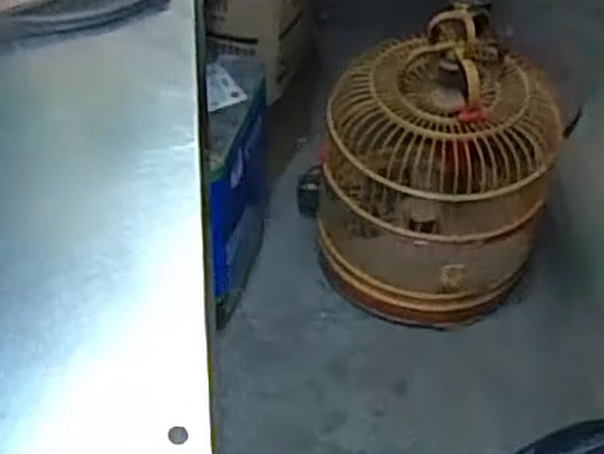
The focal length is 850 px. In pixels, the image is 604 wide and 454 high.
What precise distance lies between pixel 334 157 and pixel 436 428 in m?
0.46

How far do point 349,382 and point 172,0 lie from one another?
0.82m

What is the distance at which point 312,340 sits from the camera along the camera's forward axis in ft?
4.54

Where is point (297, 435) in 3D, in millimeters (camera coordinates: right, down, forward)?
(-7, 302, 1241)

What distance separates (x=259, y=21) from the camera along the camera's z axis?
4.421 feet

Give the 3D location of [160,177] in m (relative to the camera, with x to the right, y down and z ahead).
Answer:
(-0.087, -0.031, 0.521)

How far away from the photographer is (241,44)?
1.33 metres

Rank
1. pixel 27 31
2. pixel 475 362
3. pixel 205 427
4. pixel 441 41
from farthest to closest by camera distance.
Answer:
pixel 475 362
pixel 441 41
pixel 27 31
pixel 205 427

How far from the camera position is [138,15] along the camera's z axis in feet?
2.15

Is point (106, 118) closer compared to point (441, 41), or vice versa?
point (106, 118)

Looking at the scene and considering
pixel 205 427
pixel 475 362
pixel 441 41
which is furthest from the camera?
pixel 475 362

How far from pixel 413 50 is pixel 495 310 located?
0.46m

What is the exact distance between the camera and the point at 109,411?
0.41 metres

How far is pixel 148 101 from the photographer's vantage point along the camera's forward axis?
1.892ft

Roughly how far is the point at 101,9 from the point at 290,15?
0.80m

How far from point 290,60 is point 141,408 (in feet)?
3.86

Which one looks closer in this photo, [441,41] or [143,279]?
[143,279]

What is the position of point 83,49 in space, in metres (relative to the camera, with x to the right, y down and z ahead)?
(-0.162, -0.132, 0.625)

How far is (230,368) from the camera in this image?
51.88 inches

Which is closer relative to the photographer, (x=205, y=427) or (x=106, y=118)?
(x=205, y=427)

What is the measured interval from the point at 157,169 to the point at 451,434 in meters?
0.89

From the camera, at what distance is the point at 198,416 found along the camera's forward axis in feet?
1.35

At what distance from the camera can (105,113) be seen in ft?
1.86
